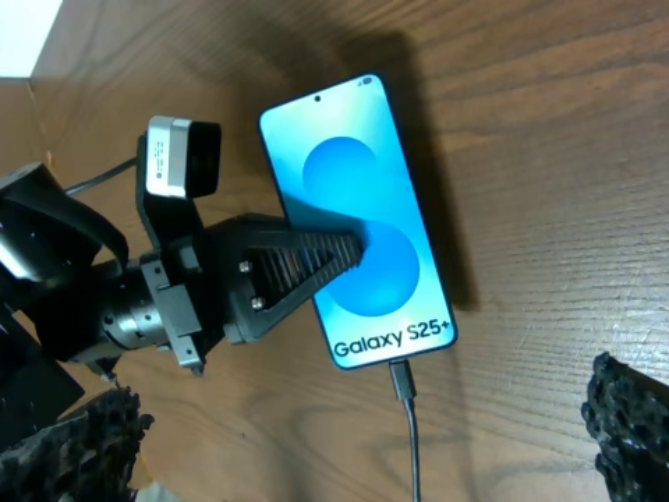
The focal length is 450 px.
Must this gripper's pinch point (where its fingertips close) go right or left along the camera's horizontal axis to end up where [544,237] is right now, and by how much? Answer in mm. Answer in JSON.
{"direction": "right", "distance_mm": 104}

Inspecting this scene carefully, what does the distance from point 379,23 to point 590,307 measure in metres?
0.195

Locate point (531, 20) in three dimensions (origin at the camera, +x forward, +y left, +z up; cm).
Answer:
(20.4, -9.1, 10.6)

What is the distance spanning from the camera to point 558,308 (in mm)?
228

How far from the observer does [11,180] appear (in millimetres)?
251

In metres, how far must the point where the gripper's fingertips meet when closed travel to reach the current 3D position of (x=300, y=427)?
0.375

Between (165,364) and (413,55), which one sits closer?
(413,55)

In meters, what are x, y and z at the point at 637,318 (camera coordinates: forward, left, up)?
(0.202, -0.139, -0.031)

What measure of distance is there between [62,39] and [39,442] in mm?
772

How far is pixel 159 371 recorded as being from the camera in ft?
2.315

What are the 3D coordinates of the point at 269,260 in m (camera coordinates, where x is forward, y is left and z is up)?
(0.249, 0.035, -0.005)

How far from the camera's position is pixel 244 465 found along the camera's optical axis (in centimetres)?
56.3

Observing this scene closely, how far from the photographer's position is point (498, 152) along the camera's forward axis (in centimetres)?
23.1

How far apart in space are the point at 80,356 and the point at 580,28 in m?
0.317

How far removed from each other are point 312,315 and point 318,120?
0.619ft

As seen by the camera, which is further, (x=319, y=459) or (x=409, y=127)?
(x=319, y=459)

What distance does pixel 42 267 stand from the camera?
0.253m

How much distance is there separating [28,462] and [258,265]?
7.19 inches

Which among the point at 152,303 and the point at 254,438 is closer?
the point at 152,303

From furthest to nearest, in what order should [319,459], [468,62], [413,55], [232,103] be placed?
[319,459] → [232,103] → [413,55] → [468,62]

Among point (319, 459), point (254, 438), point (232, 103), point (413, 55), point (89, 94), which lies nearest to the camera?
point (413, 55)

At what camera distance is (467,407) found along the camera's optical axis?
28.6cm

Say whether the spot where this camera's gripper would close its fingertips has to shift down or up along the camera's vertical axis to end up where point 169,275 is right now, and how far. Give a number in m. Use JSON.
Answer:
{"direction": "up", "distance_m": 0.022}

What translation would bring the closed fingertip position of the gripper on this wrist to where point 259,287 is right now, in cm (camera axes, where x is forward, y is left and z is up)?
(15.5, 4.3, 1.4)

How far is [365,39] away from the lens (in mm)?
274

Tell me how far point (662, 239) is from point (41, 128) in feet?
3.285

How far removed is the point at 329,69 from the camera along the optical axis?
0.302 metres
